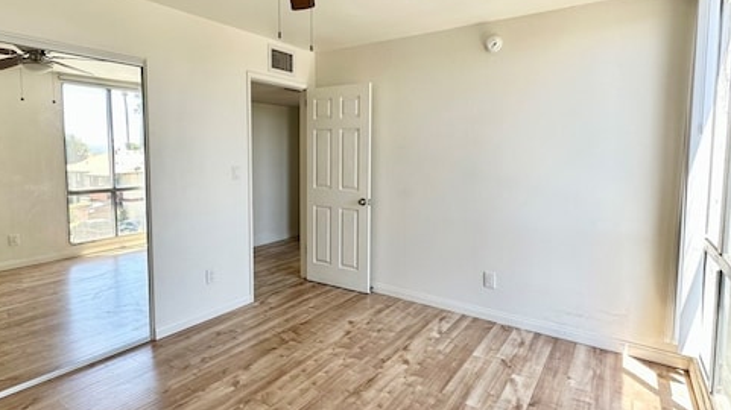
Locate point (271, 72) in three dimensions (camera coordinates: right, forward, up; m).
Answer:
(-0.90, 3.63, 1.28)

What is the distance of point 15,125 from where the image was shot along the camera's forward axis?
2325 mm

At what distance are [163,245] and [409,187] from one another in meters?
2.12

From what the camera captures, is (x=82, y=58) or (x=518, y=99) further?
(x=518, y=99)

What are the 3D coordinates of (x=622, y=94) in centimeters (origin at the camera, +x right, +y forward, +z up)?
(174, 264, 75)

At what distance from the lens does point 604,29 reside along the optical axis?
265 cm

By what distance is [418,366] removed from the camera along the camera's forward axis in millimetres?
2670

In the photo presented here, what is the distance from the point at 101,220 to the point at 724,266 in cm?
394

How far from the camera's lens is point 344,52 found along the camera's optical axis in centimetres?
386

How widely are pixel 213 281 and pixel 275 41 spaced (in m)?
2.27

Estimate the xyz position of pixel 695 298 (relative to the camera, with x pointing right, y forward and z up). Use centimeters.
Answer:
(203, 250, -57)

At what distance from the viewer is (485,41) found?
3.06 meters

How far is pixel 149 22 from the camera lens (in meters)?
2.69

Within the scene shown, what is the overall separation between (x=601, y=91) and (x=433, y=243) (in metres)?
1.76

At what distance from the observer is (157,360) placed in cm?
269

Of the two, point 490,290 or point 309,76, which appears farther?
point 309,76

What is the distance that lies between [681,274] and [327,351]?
2350mm

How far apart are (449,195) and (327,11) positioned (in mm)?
1804

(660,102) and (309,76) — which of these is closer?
(660,102)

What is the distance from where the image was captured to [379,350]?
2.88m

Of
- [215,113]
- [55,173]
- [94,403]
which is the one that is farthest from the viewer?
[215,113]

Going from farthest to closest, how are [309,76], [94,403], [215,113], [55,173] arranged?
1. [309,76]
2. [215,113]
3. [55,173]
4. [94,403]

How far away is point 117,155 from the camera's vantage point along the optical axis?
9.28 feet
